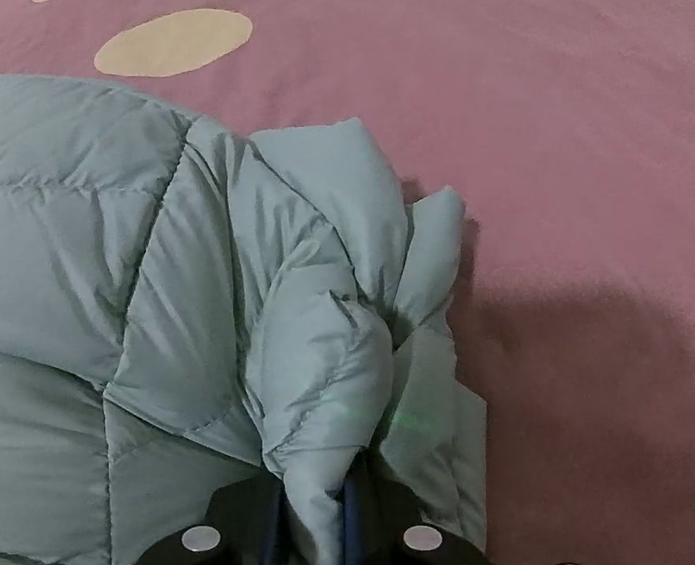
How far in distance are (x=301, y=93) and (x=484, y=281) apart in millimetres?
131

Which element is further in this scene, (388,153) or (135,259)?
(388,153)

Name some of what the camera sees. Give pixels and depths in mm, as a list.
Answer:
- bedspread (585, 154): 198 mm
- jacket (10, 288): 86 mm

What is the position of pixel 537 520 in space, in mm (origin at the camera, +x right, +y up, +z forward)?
(51, -60, 109)

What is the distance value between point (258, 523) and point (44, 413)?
1.96 inches

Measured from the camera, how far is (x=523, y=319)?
0.479 ft

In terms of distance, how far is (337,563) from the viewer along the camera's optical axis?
3.19 inches

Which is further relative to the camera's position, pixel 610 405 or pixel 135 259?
pixel 610 405

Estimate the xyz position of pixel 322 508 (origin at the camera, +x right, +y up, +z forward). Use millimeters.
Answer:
(-4, -42, 85)

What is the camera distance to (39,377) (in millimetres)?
86

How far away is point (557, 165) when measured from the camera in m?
0.192

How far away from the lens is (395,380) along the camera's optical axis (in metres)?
0.107

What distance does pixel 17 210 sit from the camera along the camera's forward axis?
0.093m

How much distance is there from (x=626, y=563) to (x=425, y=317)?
8.9cm

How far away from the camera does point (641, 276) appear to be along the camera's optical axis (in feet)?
0.513

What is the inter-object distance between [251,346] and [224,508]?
0.038 metres

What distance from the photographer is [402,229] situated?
127 millimetres

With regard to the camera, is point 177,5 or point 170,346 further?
point 177,5
